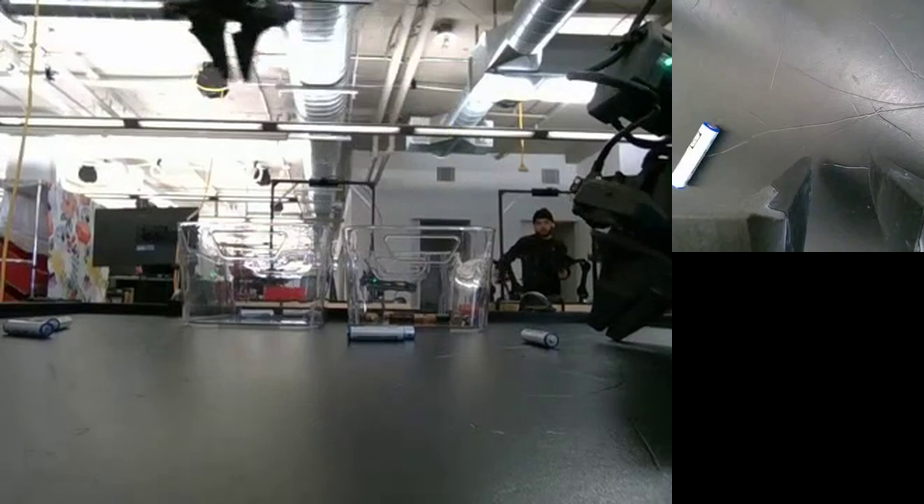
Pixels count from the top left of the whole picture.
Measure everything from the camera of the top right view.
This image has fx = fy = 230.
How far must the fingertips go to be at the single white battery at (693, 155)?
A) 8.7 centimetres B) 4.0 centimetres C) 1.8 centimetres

A

